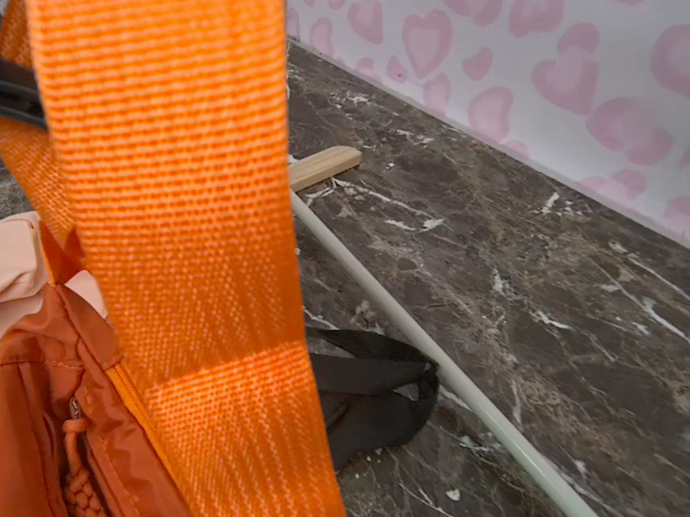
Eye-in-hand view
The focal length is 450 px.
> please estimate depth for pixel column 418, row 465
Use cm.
31.3
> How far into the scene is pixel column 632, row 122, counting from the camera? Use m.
0.537
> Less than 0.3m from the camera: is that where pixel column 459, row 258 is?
nope
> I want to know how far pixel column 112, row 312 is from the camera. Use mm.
69
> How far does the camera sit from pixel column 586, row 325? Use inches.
16.7
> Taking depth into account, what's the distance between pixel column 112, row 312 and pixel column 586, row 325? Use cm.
42.5
